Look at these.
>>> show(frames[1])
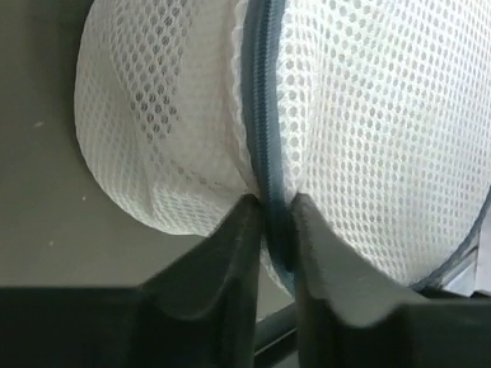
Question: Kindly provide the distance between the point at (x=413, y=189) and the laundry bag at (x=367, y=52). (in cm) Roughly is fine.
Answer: 6 centimetres

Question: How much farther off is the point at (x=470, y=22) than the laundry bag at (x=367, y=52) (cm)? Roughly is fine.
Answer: 4 centimetres

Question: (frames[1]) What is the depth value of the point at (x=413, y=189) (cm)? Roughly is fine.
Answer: 18 centimetres

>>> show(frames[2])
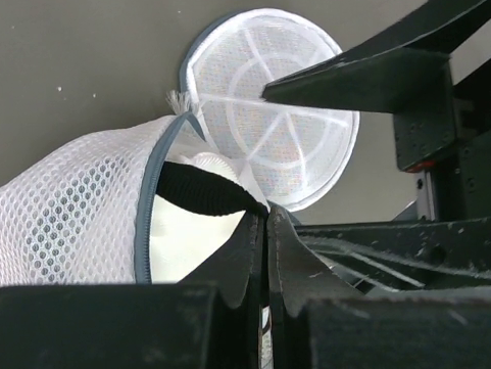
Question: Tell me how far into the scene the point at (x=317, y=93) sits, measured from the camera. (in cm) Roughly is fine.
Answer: 20 centimetres

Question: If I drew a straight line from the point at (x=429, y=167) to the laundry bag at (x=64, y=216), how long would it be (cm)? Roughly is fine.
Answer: 18 centimetres

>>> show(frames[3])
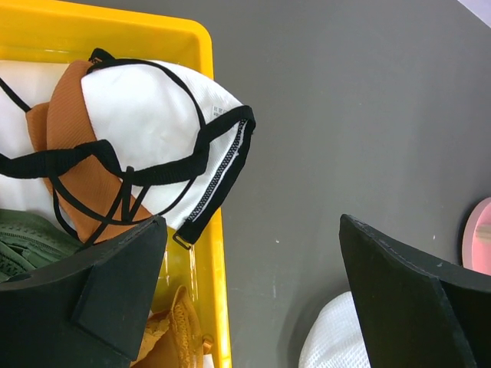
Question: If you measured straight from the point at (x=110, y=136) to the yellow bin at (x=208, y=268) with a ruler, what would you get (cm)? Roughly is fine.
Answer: 14 centimetres

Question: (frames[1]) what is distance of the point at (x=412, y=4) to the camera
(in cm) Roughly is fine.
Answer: 16 centimetres

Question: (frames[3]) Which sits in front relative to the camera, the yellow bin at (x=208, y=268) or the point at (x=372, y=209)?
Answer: the yellow bin at (x=208, y=268)

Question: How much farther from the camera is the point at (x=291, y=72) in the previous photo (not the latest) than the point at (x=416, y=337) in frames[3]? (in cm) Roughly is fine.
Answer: 23 centimetres

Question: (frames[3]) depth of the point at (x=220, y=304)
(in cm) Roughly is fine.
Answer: 27 centimetres

